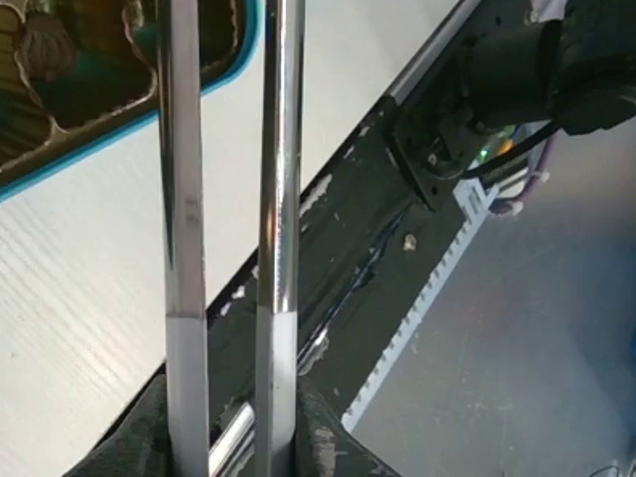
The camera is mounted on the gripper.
| distance from the surface at x=546, y=225 to the surface at x=447, y=407 | 19cm |
| the surface at x=495, y=278 depth from viewpoint | 55cm |
| Euclidean distance the surface at x=521, y=10 to the surface at x=495, y=278 | 20cm |
| depth reading for the surface at x=546, y=225 | 60cm |
| larger camera distance the surface at x=93, y=392 or the surface at x=521, y=10 | the surface at x=521, y=10 |
| the surface at x=554, y=440 z-depth | 62cm |
| the surface at x=432, y=440 to the surface at x=554, y=440 dist | 18cm |
